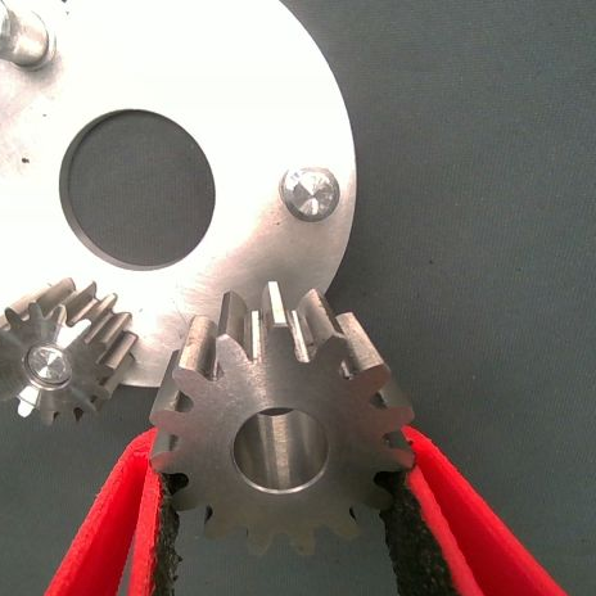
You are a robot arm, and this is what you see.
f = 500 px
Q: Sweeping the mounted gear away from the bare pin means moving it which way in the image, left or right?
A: left
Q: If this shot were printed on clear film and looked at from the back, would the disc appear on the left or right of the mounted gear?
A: left
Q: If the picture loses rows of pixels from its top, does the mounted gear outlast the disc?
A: yes
